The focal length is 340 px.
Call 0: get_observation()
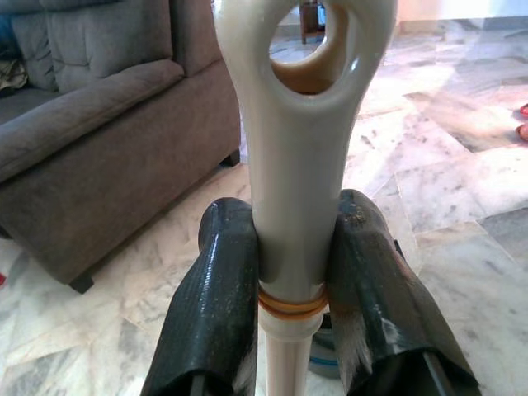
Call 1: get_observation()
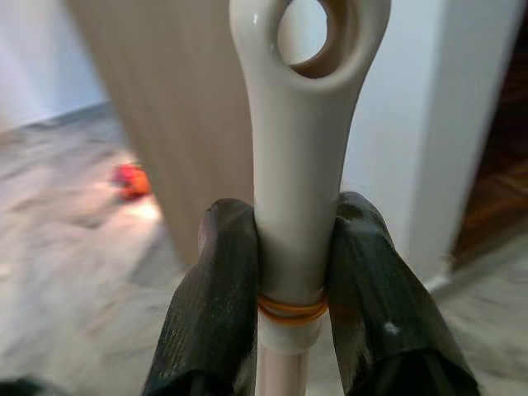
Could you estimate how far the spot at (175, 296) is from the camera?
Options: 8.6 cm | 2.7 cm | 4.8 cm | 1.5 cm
8.6 cm
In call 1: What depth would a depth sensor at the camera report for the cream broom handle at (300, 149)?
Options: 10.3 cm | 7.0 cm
7.0 cm
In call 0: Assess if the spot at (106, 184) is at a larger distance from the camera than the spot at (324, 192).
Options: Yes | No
Yes
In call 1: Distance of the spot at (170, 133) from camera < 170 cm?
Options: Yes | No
Yes
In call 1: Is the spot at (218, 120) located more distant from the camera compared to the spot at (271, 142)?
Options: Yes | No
Yes
